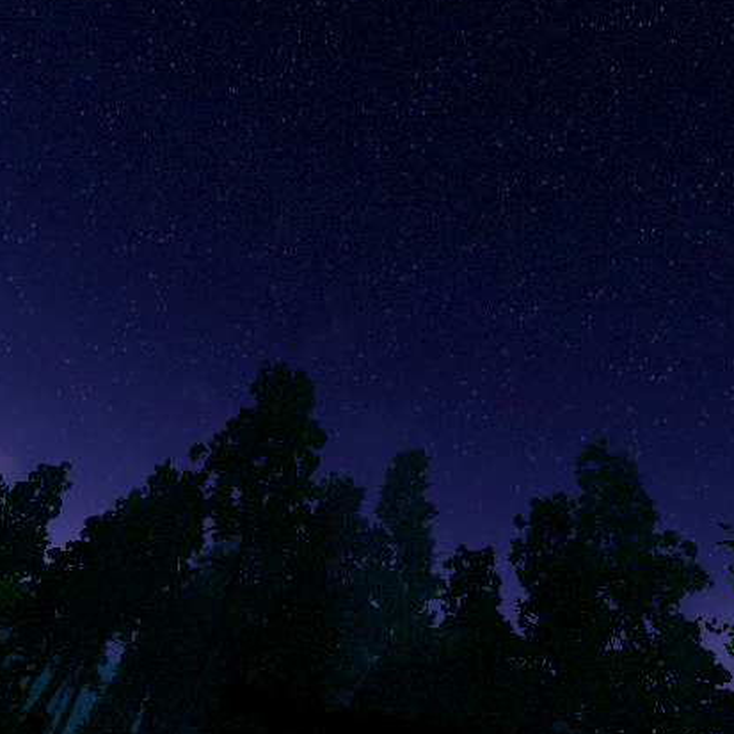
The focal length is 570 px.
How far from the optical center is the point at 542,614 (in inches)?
2710

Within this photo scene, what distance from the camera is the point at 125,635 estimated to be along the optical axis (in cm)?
7219

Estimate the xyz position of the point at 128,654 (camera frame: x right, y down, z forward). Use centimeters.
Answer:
(-2672, 3184, 6481)

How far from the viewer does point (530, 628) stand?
237 ft

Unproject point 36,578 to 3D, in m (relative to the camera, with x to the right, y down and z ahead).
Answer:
(-34.58, 21.90, 59.17)

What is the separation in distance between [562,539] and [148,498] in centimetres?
5309

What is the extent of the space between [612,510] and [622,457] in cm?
778

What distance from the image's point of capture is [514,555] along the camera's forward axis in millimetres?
72650

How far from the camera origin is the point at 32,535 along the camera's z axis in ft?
237

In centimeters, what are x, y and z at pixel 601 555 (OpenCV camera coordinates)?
(2994, 2390, 7852)

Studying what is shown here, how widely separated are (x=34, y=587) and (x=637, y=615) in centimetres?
6648

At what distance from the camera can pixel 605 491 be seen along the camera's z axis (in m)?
81.0

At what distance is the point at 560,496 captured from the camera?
7491 cm

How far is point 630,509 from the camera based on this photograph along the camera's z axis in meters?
79.4

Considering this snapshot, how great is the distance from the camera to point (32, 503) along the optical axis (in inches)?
2846
